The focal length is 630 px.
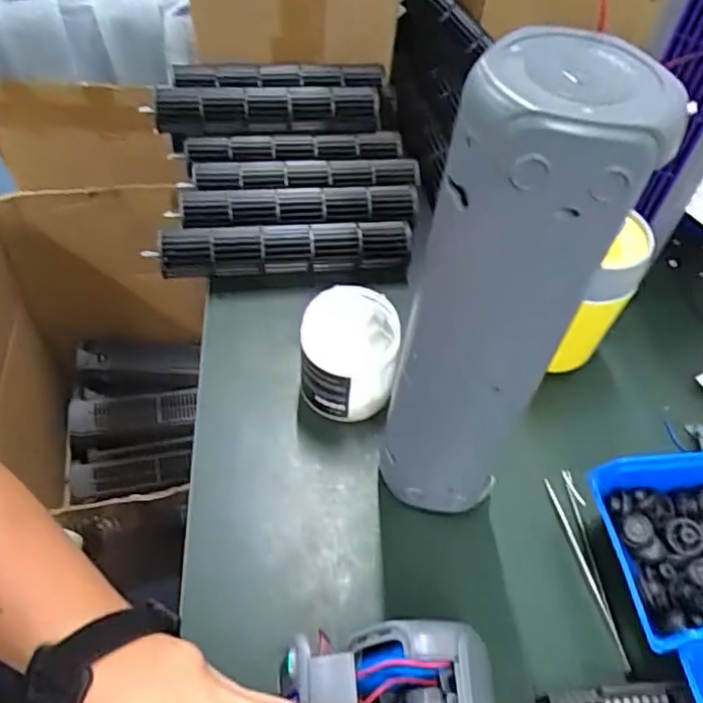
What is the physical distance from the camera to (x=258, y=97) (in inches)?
26.49

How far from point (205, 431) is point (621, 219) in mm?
357

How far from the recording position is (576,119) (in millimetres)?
228

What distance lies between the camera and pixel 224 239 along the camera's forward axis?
1.927 ft

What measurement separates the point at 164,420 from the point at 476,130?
3.440 feet

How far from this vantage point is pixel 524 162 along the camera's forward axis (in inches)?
9.33

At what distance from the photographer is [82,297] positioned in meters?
1.184

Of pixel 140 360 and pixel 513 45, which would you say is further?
pixel 140 360

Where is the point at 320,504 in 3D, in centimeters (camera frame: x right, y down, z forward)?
(-2.2, 11.2, 46.3)

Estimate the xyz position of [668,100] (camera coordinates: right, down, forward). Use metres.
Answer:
(0.121, -0.096, 0.242)

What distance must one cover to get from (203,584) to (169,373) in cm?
84.1

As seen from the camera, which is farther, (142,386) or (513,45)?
(142,386)

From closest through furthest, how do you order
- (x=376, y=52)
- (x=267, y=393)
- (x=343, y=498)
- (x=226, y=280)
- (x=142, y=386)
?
(x=343, y=498), (x=267, y=393), (x=226, y=280), (x=376, y=52), (x=142, y=386)

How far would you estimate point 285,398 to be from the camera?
1.730 ft

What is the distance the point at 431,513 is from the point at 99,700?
0.253 metres

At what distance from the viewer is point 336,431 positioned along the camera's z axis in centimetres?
51.0

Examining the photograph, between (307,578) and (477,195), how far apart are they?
0.950 ft

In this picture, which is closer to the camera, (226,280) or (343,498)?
(343,498)

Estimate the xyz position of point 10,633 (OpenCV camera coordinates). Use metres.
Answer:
(-0.172, 0.142, 0.320)

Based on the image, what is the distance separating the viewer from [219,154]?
0.667 metres

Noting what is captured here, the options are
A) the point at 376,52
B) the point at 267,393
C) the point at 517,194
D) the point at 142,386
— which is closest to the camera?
the point at 517,194

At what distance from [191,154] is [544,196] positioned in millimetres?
519

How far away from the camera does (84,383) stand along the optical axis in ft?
3.974
